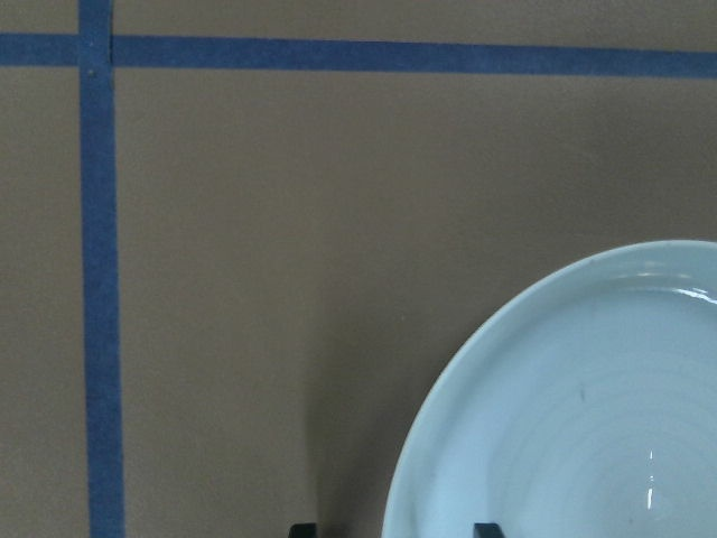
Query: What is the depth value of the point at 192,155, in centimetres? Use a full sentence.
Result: From the lens, the point at 192,155 is about 16.2 centimetres away.
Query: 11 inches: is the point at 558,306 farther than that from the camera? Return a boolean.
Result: false
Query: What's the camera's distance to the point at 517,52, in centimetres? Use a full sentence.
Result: The range from the camera to the point at 517,52 is 17.6 centimetres.
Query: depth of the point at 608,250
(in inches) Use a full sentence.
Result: The distance from the camera to the point at 608,250 is 7.0 inches.
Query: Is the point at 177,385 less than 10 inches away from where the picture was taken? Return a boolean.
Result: true
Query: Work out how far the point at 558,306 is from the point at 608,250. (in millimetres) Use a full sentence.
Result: The vector from the point at 558,306 to the point at 608,250 has a length of 29 millimetres.
